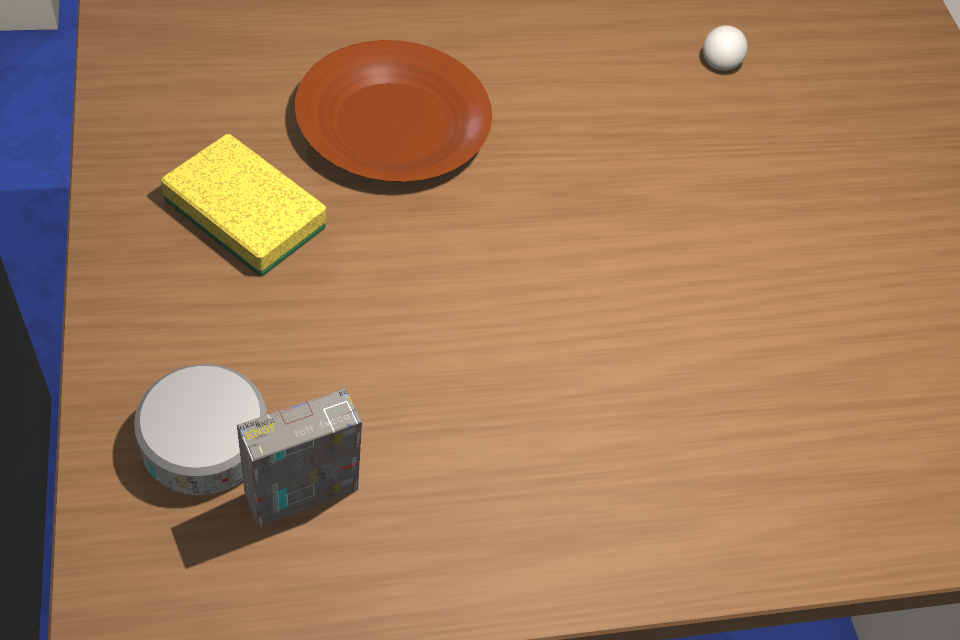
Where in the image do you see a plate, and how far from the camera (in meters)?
[393,110], 0.985 meters

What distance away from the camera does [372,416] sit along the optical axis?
0.82 m

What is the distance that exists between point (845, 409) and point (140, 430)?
0.51m

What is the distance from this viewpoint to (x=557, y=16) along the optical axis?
1085mm

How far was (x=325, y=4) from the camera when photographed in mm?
1058

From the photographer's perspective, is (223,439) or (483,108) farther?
(483,108)

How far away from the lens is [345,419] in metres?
0.71

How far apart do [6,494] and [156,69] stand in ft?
1.82

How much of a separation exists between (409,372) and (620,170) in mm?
274

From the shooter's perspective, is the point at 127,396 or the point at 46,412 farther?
the point at 46,412

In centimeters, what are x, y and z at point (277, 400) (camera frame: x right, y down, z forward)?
(-14.2, 5.6, 81.6)

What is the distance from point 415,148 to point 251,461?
0.37m

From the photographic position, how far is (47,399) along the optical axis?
155.1 centimetres

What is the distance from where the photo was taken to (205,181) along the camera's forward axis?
88.9cm

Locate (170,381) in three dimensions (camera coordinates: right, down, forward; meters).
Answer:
(-0.206, 0.041, 0.775)

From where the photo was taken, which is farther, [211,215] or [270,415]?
[211,215]

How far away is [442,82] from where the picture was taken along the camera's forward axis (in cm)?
100.2

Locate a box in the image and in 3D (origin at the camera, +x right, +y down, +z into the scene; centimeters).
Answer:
[300,456], at (-10.9, 8.3, 70.8)

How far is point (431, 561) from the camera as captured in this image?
0.76 metres
